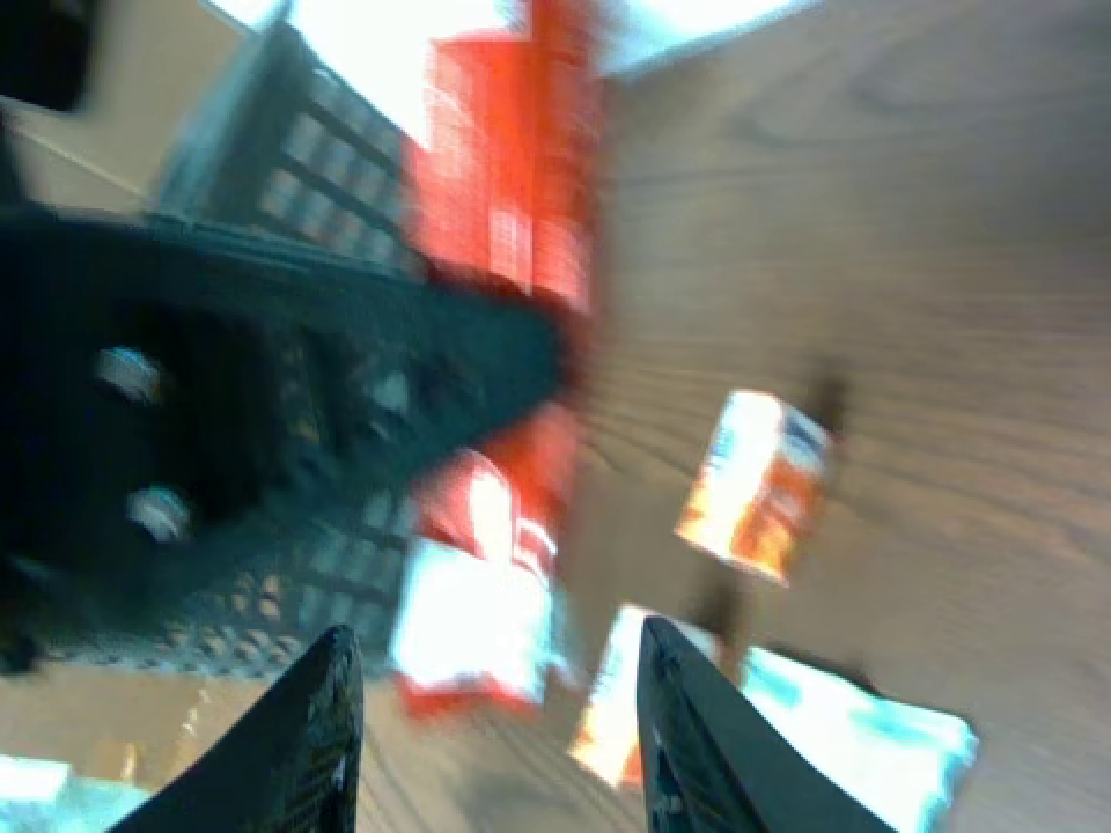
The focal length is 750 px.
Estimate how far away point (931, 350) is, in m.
0.338
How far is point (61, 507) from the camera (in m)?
0.100
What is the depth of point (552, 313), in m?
0.107
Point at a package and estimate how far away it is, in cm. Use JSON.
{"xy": [758, 487], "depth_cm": 32.9}
